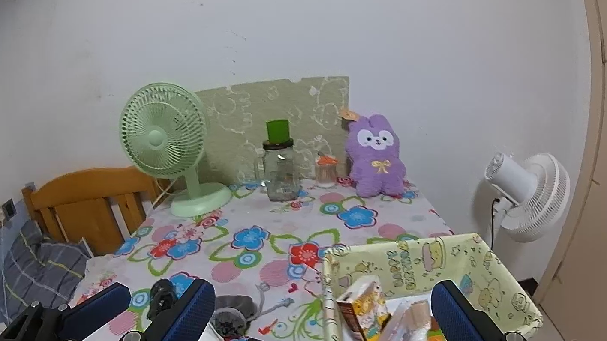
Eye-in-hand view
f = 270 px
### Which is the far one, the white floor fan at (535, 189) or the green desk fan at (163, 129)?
The white floor fan is further.

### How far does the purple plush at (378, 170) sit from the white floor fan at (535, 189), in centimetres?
I'd say 48.4cm.

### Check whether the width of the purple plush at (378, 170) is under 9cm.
no

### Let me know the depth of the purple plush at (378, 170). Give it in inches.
That's 23.7in.

